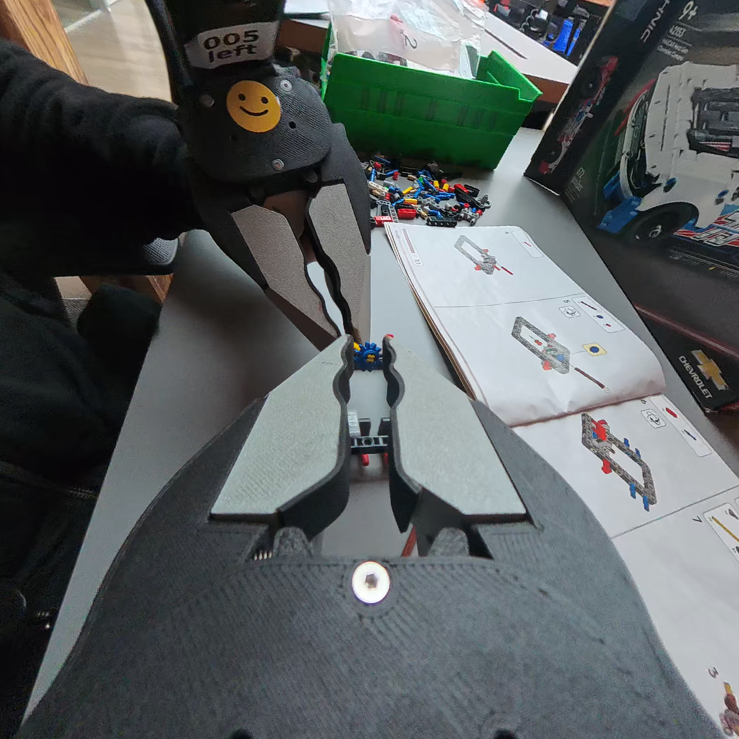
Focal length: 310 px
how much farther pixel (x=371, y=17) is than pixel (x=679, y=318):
0.11 m
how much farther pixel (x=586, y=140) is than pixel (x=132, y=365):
0.20 m
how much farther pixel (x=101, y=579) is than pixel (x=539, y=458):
0.08 m
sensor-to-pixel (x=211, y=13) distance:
0.11 m
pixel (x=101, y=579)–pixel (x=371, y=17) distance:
0.65 m
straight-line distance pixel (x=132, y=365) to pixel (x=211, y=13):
0.21 m
